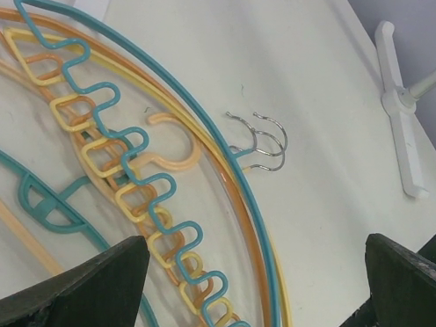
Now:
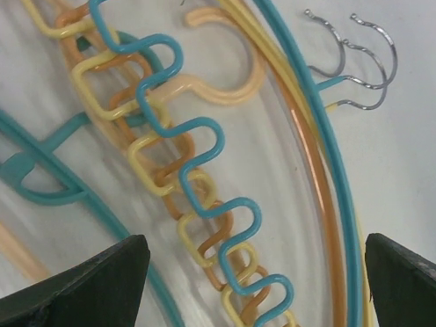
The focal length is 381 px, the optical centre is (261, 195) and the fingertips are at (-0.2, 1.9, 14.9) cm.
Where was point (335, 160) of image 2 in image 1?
[252, 202]
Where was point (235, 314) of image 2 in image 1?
[189, 301]
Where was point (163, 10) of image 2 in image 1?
[134, 115]
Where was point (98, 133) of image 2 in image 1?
[93, 189]
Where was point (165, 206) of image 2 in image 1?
[138, 231]
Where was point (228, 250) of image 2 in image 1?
[182, 257]
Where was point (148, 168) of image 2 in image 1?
[127, 206]
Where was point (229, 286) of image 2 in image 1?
[184, 280]
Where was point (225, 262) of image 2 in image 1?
[181, 264]
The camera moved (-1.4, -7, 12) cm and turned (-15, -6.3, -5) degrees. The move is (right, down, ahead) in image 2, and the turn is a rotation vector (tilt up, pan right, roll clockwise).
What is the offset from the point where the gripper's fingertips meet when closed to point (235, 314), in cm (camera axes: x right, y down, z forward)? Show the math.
Same point in image 1: (189, 301)
Lens distortion: small
Corrected for the turn = (189, 301) rotated by (15, 6.3, 5) degrees = (229, 193)
Parallax in y = 193 - 314 = -121 px
Pixels from centre = 193 - 195 = -2 px
Depth = (focal length * move down - pixels from centre * move ahead) / parallax = (381 * (-7) - (-2) * 12) / (-121) = (-2667 - (-24)) / (-121) = -2643 / (-121) = 21.8 cm
Right of the camera = (x - centre x) * depth / focal length = (235 - 261) * 21.8 / 381 = -1.5 cm
Down from the camera = (y - centre y) * depth / focal length = (314 - 195) * 21.8 / 381 = 6.8 cm
From the fingertips = (right, down, depth) - fingertips = (-1.5, 6.8, 21.8) - (-0.2, 1.9, 14.9) = (-1.3, 4.9, 6.9) cm
Would the fingertips close on that exact spot? no
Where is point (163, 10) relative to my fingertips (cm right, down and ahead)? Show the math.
Same point in image 1: (134, 115)
Lens distortion: small, but the point shifts too little to triangulate reliably
Depth by eye: about 24.3 cm
Right of the camera = (x - centre x) * depth / focal length = (163 - 261) * 24.3 / 381 = -6.3 cm
Down from the camera = (y - centre y) * depth / focal length = (10 - 195) * 24.3 / 381 = -11.8 cm
From the fingertips = (right, down, depth) - fingertips = (-6.3, -11.8, 24.3) - (-0.2, 1.9, 14.9) = (-6.1, -13.7, 9.4) cm
Would the fingertips close on that exact spot? no
